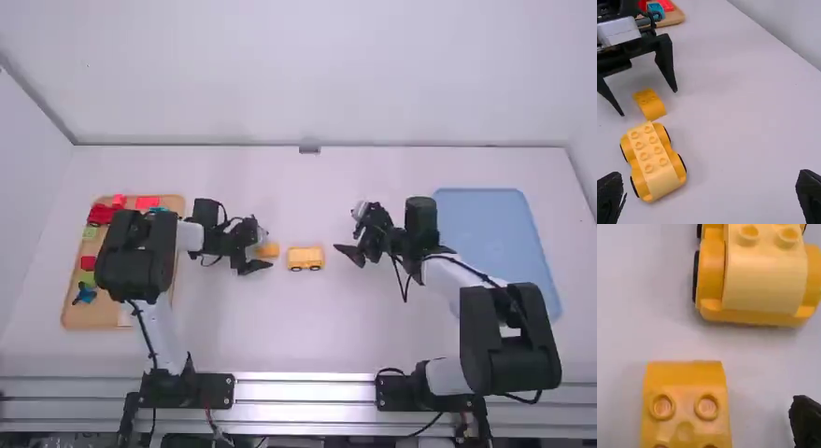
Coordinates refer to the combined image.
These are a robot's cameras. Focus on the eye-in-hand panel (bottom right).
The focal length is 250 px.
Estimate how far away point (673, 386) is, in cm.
9.3
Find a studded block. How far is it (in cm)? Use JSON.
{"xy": [686, 420], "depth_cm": 8.7}
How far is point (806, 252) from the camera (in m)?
0.111
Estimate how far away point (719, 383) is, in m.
0.094
